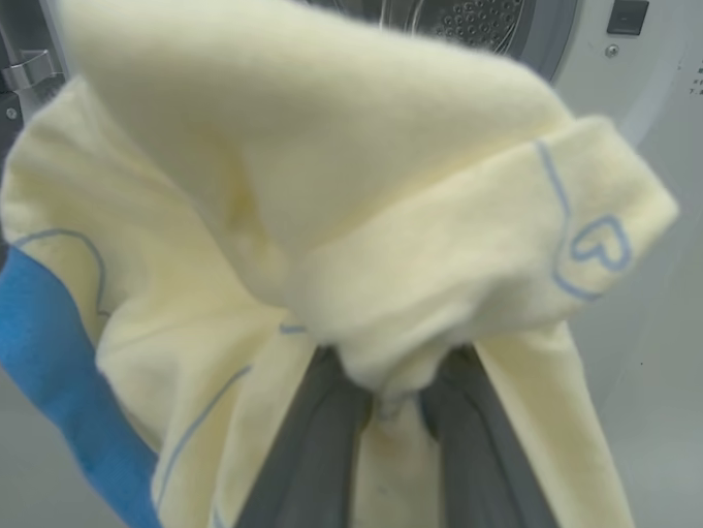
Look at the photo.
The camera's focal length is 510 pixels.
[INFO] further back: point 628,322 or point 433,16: point 628,322
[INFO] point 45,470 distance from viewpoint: 58 centimeters
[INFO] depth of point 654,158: 34 centimeters
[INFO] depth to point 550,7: 29 centimeters
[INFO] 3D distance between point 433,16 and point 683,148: 20 centimeters
